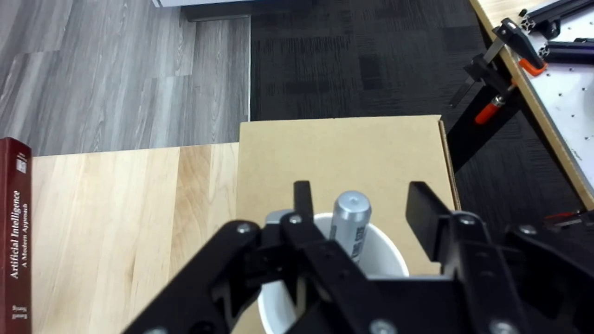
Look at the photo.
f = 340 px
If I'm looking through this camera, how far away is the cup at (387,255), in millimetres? 204 mm
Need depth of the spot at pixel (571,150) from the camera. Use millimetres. 513 mm
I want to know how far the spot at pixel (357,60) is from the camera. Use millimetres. 1507 mm
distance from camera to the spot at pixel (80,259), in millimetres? 404 mm
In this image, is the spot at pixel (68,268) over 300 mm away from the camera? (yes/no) yes
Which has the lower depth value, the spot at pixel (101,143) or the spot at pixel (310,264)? the spot at pixel (310,264)
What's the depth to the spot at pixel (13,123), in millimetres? 1485 mm
